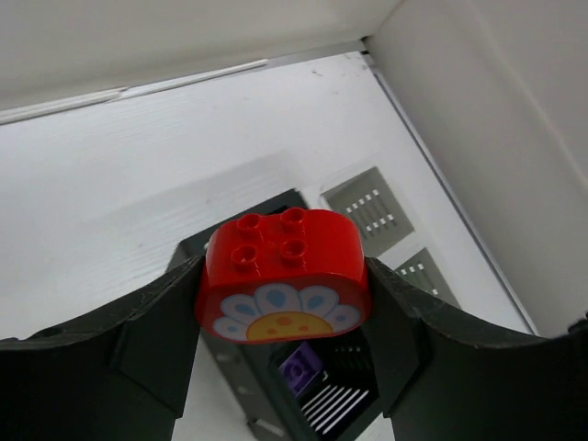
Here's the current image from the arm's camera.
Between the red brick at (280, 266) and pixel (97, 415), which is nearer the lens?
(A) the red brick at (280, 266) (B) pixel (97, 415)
(B) pixel (97, 415)
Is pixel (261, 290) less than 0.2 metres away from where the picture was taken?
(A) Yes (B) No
(A) Yes
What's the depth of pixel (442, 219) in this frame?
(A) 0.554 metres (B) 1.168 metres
(A) 0.554 metres
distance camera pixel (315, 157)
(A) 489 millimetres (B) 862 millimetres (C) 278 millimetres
(A) 489 millimetres
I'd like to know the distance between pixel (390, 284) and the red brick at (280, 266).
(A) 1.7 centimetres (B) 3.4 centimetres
(B) 3.4 centimetres
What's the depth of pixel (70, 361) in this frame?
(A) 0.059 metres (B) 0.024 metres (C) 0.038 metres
(A) 0.059 metres
